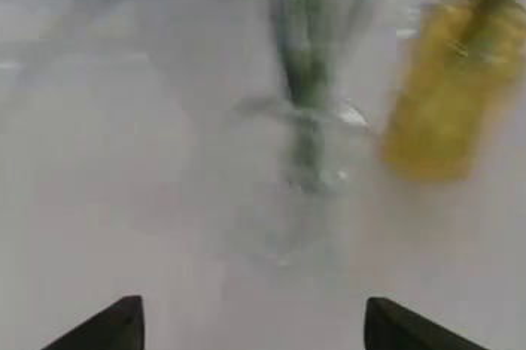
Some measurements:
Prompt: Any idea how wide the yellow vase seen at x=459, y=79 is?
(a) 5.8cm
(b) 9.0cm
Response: (a) 5.8cm

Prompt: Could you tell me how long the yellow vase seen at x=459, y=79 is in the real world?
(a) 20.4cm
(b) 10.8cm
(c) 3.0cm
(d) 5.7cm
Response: (b) 10.8cm

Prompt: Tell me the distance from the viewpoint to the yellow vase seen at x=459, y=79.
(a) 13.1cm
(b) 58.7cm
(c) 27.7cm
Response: (c) 27.7cm

